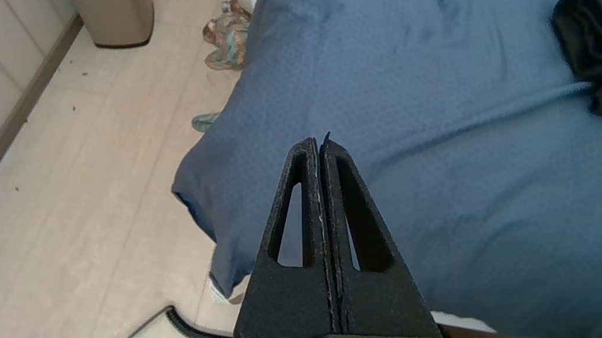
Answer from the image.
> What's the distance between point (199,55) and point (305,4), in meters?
about 0.848 m
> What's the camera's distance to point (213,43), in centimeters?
about 119.2 cm
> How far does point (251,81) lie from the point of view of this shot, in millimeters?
about 381 mm
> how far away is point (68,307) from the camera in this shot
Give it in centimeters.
about 87.3 cm
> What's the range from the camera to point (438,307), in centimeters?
about 48.1 cm
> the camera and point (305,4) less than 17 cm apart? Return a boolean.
false
